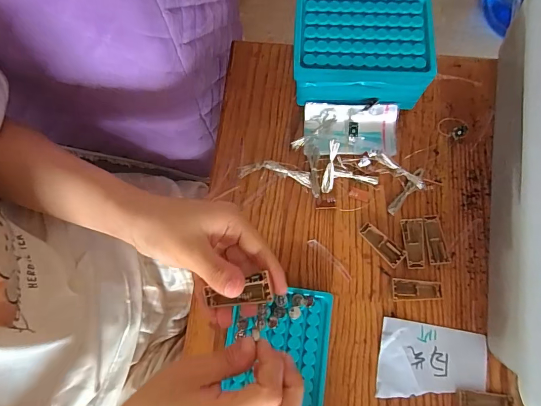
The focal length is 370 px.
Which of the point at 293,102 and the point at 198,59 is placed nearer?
the point at 198,59

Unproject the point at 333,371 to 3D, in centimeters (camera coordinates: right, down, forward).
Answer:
(6.2, 16.2, 35.9)

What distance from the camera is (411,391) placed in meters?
0.34

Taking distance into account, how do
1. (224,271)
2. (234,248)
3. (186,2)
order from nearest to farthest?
(224,271) → (234,248) → (186,2)

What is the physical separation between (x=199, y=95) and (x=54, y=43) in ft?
0.47

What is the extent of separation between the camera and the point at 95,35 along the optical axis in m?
0.29

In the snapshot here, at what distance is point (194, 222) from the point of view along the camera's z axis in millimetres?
263

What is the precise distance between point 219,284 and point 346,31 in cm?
26.2

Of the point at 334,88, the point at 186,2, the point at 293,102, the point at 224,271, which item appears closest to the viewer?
the point at 224,271

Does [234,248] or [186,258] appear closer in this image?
[186,258]

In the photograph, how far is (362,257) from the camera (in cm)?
37.8

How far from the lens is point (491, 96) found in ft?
1.33

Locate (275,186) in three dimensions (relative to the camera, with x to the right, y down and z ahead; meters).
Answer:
(0.006, -0.019, 0.399)

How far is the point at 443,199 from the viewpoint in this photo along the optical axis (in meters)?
0.39

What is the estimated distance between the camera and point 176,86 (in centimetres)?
35.1

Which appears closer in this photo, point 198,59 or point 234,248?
point 234,248

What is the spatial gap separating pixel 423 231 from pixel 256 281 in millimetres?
205

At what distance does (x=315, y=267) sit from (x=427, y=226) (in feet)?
0.40

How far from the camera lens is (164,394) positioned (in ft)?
0.79

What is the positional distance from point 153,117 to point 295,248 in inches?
8.12

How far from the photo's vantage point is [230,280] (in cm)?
25.0

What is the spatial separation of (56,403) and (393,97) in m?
0.43

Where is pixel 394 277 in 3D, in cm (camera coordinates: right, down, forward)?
(12.6, 7.4, 36.8)
